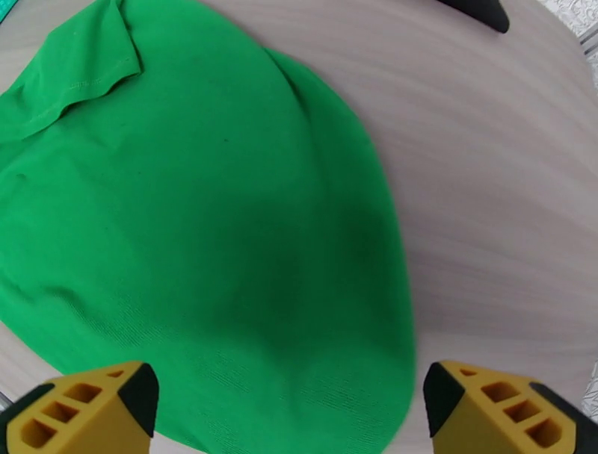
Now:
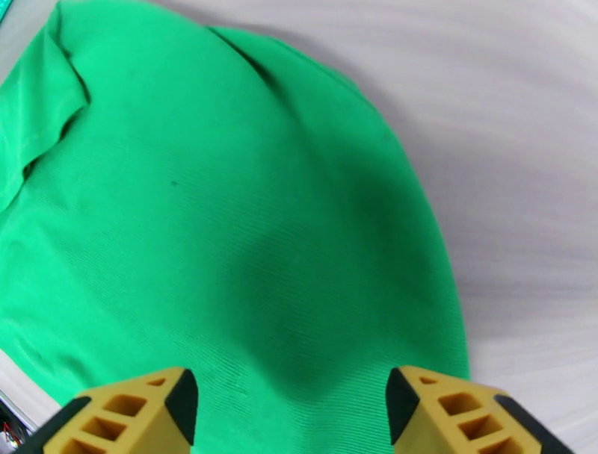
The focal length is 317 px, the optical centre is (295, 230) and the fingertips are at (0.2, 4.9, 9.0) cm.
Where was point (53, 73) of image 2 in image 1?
[114, 37]
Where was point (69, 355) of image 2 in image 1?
[60, 286]
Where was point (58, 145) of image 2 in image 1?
[102, 98]
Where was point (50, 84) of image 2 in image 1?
[108, 46]
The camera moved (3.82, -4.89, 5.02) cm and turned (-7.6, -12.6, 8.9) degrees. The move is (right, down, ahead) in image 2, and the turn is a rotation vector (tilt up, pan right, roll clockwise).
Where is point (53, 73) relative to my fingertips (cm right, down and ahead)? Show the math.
In image 1: (114, 37)
Lens distortion: too large to triangulate
Depth ≈ 14.0 cm
Right of the camera ≈ -16.6 cm
Down from the camera ≈ -10.8 cm
Offset = (right, down, depth) - fingertips = (-16.6, -10.8, 14.0) - (0.2, 4.9, 9.0) = (-16.8, -15.7, 5.0) cm
Would the fingertips close on that exact spot? no
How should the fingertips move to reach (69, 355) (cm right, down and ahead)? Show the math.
In image 1: (60, 286)
Lens distortion: too large to triangulate
Depth ≈ 16.0 cm
Right of the camera ≈ -15.7 cm
Down from the camera ≈ 8.7 cm
Offset = (right, down, depth) - fingertips = (-15.7, 8.7, 16.0) - (0.2, 4.9, 9.0) = (-15.9, 3.8, 7.0) cm
Would the fingertips close on that exact spot? no
